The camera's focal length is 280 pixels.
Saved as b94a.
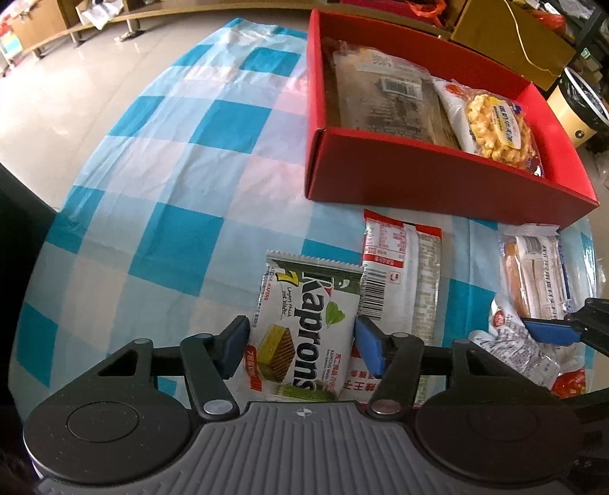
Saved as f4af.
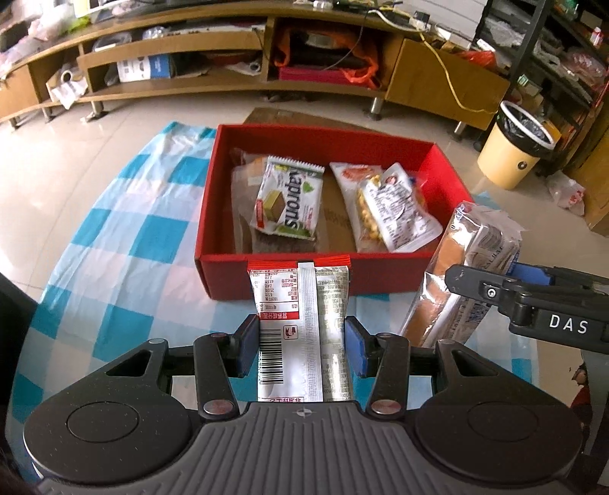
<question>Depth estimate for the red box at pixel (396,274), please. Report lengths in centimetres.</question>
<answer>24.3</answer>
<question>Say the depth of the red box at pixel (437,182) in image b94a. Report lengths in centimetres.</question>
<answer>16.4</answer>
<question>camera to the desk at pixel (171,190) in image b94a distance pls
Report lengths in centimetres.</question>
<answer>18.9</answer>
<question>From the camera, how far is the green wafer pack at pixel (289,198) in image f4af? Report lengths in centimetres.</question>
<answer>25.6</answer>
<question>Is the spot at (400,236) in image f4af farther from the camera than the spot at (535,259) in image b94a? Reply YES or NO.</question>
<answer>YES</answer>
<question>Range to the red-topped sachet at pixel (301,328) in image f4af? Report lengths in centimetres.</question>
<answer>14.8</answer>
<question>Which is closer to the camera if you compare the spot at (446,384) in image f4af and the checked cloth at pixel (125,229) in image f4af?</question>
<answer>spot at (446,384) in image f4af</answer>
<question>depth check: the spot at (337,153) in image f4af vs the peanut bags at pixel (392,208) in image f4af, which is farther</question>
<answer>spot at (337,153) in image f4af</answer>
